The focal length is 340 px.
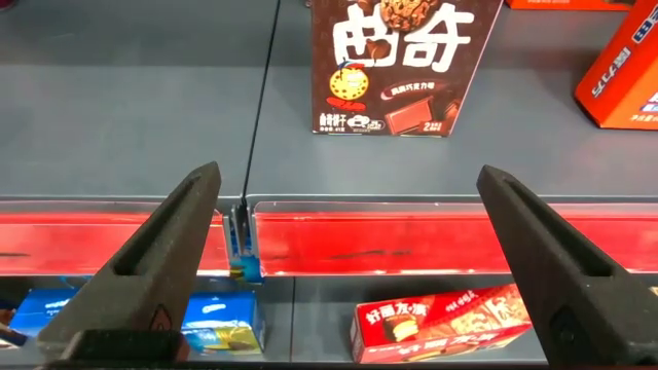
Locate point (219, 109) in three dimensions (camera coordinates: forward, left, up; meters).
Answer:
(0.258, 0.083, 0.057)

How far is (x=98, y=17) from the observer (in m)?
0.328

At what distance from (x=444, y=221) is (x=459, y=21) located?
0.123 m

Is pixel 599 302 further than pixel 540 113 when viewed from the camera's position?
No

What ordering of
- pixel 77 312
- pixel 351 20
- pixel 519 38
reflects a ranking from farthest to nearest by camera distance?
pixel 519 38 > pixel 351 20 > pixel 77 312

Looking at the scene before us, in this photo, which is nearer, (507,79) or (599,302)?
(599,302)

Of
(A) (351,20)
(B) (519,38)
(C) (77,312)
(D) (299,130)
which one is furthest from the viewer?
(B) (519,38)

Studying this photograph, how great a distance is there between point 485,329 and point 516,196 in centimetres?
47.0

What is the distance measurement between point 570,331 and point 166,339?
86 millimetres

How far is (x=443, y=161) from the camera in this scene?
0.778 ft

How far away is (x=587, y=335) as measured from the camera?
69mm

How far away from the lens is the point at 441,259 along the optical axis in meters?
0.236

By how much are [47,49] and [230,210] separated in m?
0.248

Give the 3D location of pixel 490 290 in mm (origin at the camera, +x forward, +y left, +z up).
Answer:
(513, -252, -165)

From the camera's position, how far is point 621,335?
0.062 meters

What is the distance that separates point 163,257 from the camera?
7.8cm

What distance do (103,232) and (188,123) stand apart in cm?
9.3

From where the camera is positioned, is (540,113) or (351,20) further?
(540,113)

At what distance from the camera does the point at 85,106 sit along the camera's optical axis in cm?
25.5

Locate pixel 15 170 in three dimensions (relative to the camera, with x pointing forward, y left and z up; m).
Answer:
(0.218, 0.205, 0.009)

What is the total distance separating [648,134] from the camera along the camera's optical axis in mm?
263

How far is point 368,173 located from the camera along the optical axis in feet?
0.748

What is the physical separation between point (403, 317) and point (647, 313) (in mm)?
465
